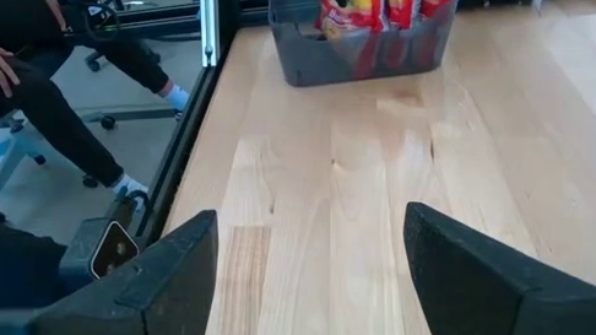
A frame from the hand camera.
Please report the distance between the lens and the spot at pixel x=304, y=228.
It's about 0.319 meters away.
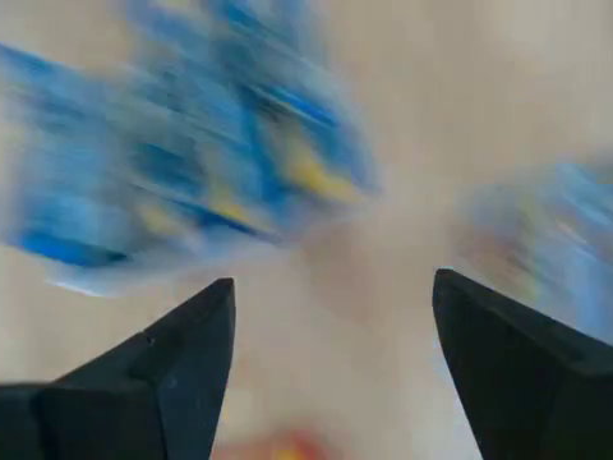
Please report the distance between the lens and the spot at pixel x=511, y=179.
It's about 0.285 meters away.
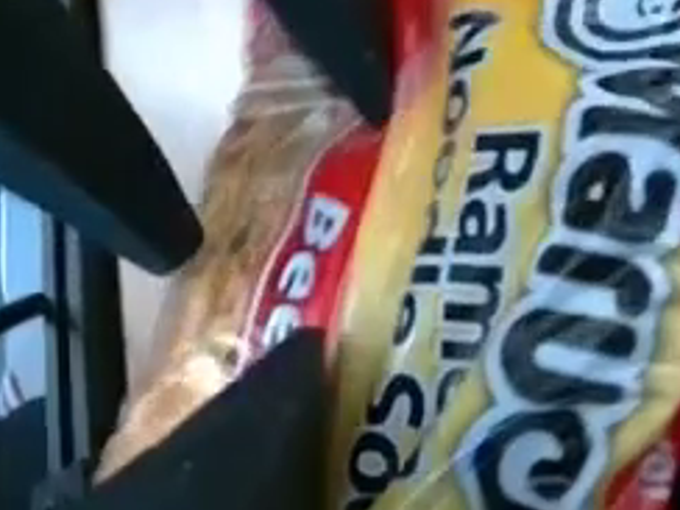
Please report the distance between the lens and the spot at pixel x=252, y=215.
It's about 0.120 meters away.
